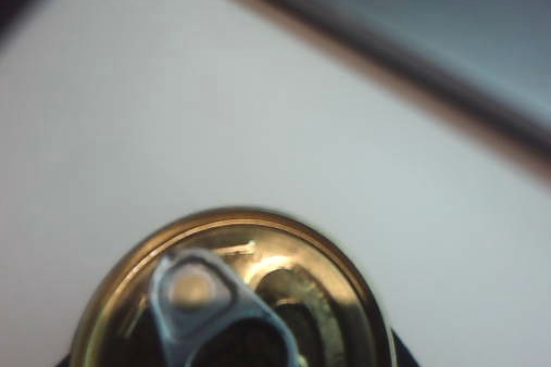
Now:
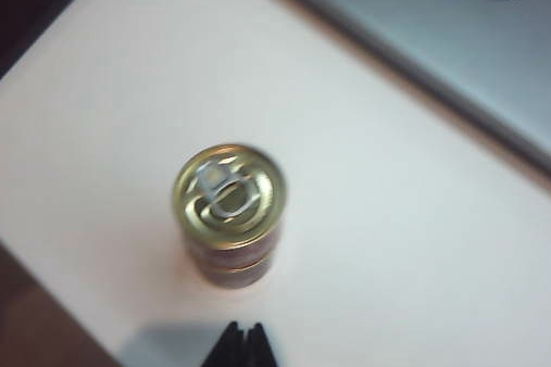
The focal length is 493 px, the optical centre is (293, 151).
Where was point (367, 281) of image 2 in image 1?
out of view
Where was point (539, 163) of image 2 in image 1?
out of view
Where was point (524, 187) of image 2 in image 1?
out of view
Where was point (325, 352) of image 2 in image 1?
out of view
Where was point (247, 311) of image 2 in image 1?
out of view
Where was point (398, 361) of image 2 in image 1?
out of view
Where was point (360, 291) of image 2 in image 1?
out of view
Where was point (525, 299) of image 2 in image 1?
out of view
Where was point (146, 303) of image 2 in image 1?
out of view
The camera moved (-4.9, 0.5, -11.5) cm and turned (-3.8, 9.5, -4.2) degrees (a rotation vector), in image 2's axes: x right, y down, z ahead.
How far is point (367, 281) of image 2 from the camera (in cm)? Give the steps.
Same point in image 1: out of view, so can't triangulate
Depth by eye ≈ 29.0 cm
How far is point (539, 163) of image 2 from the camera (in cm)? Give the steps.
Same point in image 1: out of view, so can't triangulate
Depth by eye ≈ 33.0 cm
